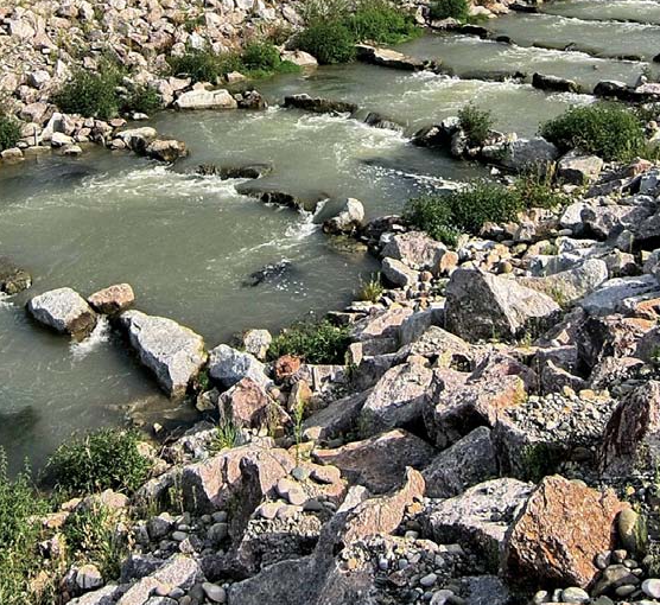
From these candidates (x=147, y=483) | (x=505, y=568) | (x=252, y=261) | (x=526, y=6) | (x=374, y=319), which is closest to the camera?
(x=505, y=568)

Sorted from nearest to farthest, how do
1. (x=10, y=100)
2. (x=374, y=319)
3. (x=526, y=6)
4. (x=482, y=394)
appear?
1. (x=482, y=394)
2. (x=374, y=319)
3. (x=10, y=100)
4. (x=526, y=6)

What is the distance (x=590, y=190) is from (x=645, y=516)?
37.6 feet

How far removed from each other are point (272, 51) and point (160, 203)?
1016 cm

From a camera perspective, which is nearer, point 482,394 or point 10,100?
point 482,394

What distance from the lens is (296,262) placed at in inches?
596

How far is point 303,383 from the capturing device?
34.9ft

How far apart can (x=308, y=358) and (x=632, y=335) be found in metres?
5.02

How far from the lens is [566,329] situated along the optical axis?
362 inches

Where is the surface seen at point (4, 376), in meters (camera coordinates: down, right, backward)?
(1.01, -4.45, -12.25)

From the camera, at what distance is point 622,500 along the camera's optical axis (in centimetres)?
544

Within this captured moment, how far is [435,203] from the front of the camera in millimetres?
15801

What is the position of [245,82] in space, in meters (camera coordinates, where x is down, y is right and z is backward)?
(-6.08, -2.35, -24.86)

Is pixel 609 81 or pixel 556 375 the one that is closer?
pixel 556 375

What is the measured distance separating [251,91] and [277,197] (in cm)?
688

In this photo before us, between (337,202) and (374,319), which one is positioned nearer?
(374,319)

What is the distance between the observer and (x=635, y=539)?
493cm

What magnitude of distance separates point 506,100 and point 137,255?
11.4 meters

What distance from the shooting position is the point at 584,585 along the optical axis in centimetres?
476

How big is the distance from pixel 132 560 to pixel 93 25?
20.7 metres

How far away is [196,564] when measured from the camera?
22.1 ft

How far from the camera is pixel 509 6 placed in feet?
110

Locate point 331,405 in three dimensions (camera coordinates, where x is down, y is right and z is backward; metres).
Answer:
(1.14, 0.02, -10.08)
